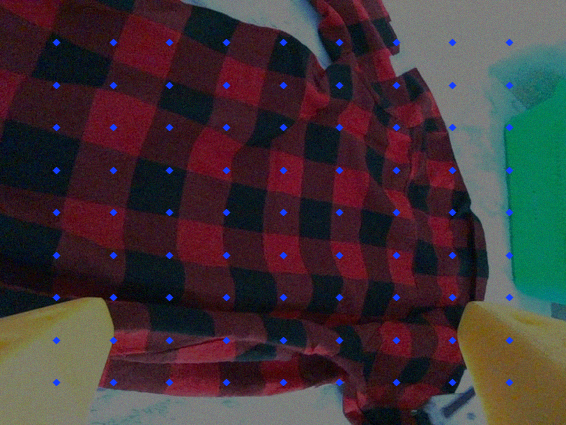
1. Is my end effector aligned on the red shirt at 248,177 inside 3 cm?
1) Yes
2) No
2) No
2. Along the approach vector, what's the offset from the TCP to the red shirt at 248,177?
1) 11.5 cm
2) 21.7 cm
2) 21.7 cm
